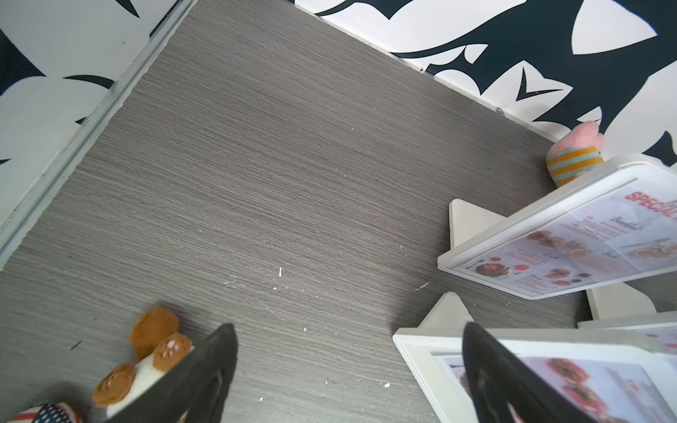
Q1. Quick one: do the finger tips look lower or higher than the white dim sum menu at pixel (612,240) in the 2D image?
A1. Lower.

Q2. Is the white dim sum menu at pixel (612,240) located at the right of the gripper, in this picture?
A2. yes

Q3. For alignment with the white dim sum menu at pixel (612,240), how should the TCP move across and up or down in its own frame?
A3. 9.7 inches right; 1.5 inches down.

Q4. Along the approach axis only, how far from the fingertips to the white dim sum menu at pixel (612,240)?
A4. 4.6 inches forward.

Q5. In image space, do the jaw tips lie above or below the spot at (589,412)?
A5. Above.

